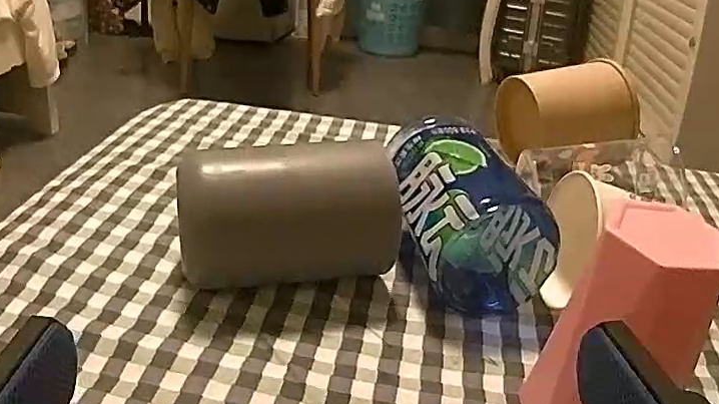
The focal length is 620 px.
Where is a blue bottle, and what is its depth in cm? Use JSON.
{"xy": [484, 234], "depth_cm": 27.0}
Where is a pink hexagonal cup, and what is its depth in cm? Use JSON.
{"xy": [645, 261], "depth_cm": 17.6}
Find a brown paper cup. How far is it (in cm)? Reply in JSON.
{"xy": [578, 102], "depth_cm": 42.1}
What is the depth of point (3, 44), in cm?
139.1
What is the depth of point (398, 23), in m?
2.584
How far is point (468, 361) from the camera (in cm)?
26.3
